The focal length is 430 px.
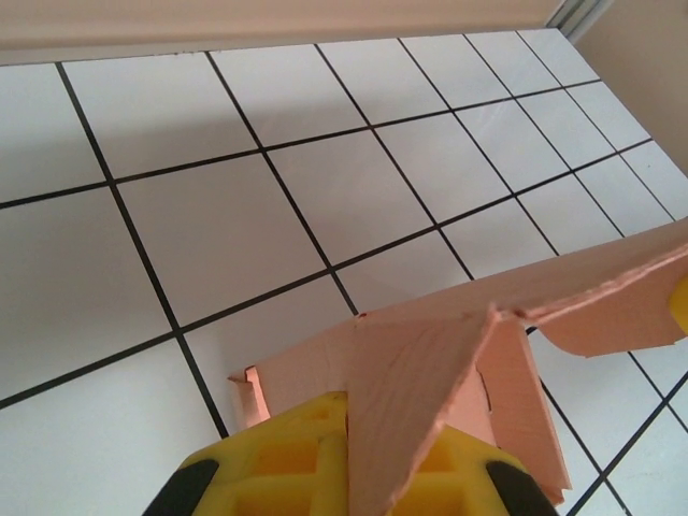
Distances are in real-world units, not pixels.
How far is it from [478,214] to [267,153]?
0.176 m

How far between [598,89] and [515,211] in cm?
29.9

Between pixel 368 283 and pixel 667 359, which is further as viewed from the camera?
pixel 667 359

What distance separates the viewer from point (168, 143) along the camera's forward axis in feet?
0.901

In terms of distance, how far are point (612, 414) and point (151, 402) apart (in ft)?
1.003

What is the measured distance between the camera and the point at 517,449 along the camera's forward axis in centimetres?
22.6

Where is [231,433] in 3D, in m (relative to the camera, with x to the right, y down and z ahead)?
(-0.055, 0.087, 0.212)

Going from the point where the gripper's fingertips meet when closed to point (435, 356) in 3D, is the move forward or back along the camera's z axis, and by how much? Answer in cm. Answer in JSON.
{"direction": "back", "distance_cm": 3.6}

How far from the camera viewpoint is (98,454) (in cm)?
18.9

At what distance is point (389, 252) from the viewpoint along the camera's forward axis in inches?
11.75

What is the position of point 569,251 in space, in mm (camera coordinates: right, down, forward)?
(199, -8, 371)

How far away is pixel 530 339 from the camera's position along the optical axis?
308mm

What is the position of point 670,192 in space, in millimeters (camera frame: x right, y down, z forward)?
(374, -77, 479)

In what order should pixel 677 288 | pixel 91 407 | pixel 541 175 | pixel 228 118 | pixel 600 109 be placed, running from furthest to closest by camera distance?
1. pixel 600 109
2. pixel 541 175
3. pixel 228 118
4. pixel 91 407
5. pixel 677 288

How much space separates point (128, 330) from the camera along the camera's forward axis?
0.216 m

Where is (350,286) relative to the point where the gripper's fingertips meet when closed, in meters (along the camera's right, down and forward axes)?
(0.004, -0.017, 0.181)

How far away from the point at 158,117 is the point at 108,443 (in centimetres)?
20.0

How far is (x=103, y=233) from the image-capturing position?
0.767 ft

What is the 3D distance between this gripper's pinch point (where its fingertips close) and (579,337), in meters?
0.153

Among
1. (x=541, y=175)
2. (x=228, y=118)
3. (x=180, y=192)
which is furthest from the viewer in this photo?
(x=541, y=175)

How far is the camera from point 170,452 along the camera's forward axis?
0.199 metres

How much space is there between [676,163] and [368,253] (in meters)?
0.474

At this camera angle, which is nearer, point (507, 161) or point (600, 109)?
point (507, 161)

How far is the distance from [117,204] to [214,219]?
5.4 cm

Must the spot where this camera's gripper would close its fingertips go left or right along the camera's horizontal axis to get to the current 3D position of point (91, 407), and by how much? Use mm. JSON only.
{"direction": "left", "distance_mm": 118}

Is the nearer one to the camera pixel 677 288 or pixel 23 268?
pixel 677 288

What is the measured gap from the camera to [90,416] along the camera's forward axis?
194 mm
